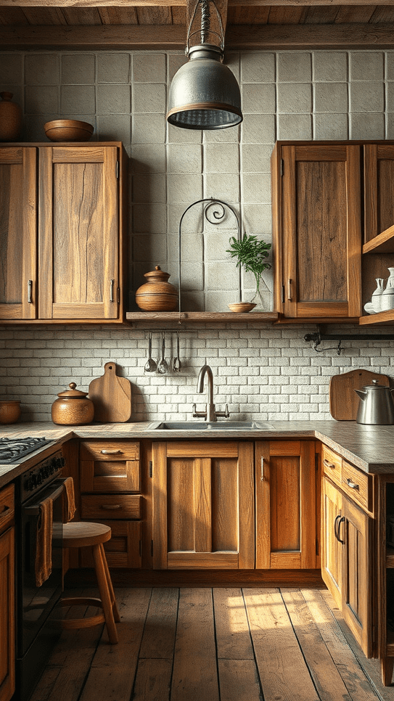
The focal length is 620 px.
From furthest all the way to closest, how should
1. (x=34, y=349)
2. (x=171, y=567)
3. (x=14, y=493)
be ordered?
(x=34, y=349) > (x=171, y=567) > (x=14, y=493)

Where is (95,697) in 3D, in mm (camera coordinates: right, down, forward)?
(-377, 1288, 2273)

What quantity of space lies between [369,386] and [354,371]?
1.03 feet

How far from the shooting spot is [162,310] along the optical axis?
3698 millimetres

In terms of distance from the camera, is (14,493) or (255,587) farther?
(255,587)

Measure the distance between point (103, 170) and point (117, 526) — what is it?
2042 mm

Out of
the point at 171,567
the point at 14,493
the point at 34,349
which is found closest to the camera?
the point at 14,493

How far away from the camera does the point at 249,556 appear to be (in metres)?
3.35

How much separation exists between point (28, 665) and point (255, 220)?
2821 mm

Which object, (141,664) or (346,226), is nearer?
(141,664)

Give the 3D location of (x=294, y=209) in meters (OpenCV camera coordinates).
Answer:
(0.57, -0.82, 3.61)

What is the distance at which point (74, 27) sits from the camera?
394cm

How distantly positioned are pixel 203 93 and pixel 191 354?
77.0 inches

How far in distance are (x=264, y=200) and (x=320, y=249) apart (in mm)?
603

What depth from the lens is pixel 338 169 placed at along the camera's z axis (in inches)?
142

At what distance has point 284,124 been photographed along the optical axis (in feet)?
13.1

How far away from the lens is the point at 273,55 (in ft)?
13.1

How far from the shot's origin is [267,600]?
127 inches

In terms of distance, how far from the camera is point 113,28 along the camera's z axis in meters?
3.93

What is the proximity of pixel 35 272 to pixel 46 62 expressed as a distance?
147 centimetres

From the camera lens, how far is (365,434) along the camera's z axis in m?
3.22

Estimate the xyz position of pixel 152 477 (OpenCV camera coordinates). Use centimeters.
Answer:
(-24, 70, 339)
